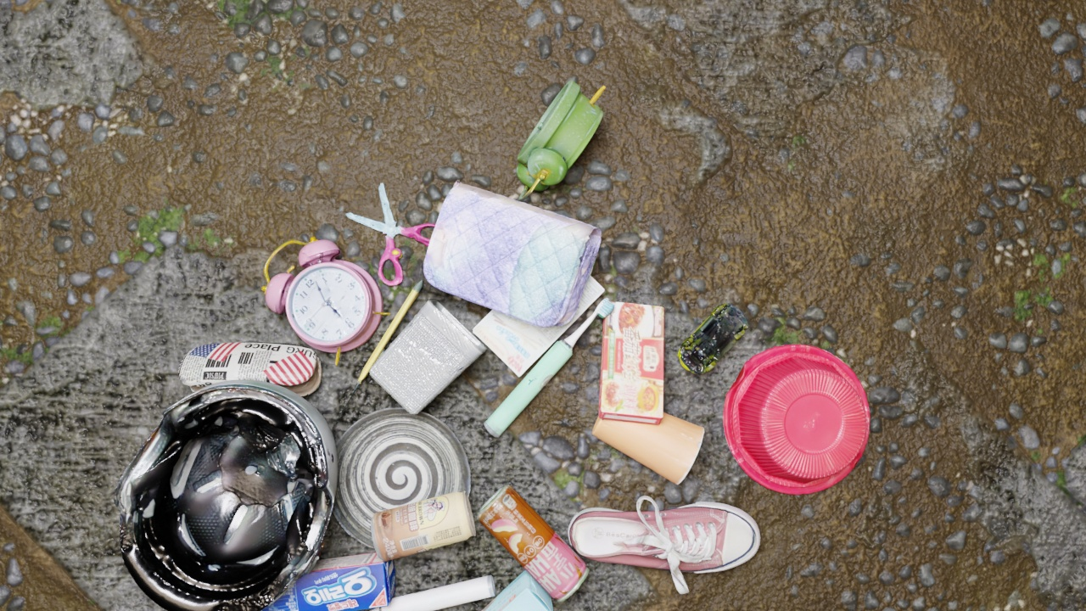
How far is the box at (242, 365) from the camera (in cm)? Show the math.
Opposite edges: (180, 364), (321, 372)
Real span: about 17.1 cm
Span in the image = sqrt((321 - 180)^2 + (372 - 364)^2) = 141 px
Focal length: about 780 px
Distance = focal length * real span / span in the image = 780 * 17.1 / 141 = 94.6 cm
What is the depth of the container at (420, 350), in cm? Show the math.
Opposite edges: (460, 322), (389, 394)
Real span: about 12.3 cm
Span in the image = sqrt((460 - 389)^2 + (394 - 322)^2) = 101 px
Distance = focal length * real span / span in the image = 780 * 12.3 / 101 = 95.0 cm
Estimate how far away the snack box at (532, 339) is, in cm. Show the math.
Opposite edges: (592, 276), (505, 364)
Real span: about 15.6 cm
Span in the image = sqrt((592 - 505)^2 + (364 - 276)^2) = 124 px
Distance = focal length * real span / span in the image = 780 * 15.6 / 124 = 98.1 cm
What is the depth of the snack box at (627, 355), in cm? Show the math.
Opposite edges: (635, 303), (630, 421)
Real span: about 14.6 cm
Span in the image = sqrt((635 - 630)^2 + (421 - 303)^2) = 118 px
Distance = focal length * real span / span in the image = 780 * 14.6 / 118 = 96.5 cm
